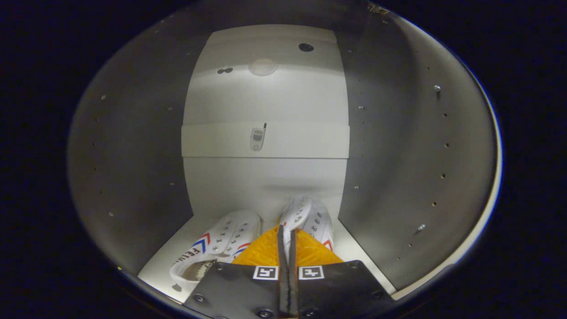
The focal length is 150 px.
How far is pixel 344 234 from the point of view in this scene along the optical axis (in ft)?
0.781

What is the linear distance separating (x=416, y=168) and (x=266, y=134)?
0.785ft

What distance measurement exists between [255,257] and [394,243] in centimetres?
15.8

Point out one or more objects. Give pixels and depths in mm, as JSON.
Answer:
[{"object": "shoe cabinet", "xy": [402, 156], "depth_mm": 128}, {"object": "open white cabinet", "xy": [266, 160], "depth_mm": 276}, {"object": "back wall", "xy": [266, 179], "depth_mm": 281}]

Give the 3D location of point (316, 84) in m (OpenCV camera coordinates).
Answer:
(0.065, -0.175, 0.260)

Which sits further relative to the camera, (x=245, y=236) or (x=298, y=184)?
(x=298, y=184)

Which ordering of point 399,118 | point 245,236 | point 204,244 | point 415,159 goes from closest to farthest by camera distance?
point 415,159 → point 399,118 → point 204,244 → point 245,236

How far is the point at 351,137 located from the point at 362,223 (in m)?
0.183

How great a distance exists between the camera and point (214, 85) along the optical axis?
0.248 meters

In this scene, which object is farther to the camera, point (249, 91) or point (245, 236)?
point (249, 91)

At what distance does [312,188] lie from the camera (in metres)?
0.289

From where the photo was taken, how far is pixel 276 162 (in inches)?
10.92

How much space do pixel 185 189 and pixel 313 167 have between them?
0.280 m

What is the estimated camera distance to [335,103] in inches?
10.53

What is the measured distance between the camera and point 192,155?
265 mm

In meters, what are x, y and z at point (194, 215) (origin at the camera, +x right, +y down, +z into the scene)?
(-0.213, 0.148, 0.285)

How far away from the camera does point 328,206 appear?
298 millimetres

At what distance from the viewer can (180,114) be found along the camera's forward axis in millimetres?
238
